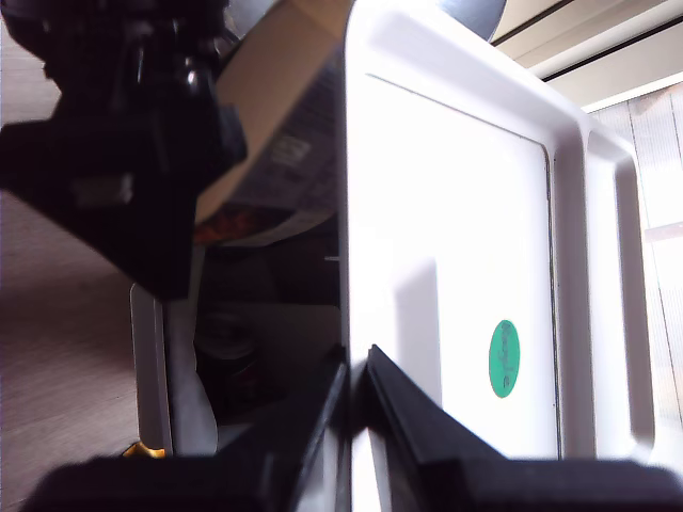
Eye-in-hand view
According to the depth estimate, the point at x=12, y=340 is 79.2 centimetres from the camera.
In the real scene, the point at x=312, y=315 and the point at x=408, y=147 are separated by 33.6 centimetres, point to point.
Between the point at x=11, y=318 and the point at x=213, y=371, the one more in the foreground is the point at x=213, y=371.
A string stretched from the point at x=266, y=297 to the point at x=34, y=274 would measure 51.7 centimetres.
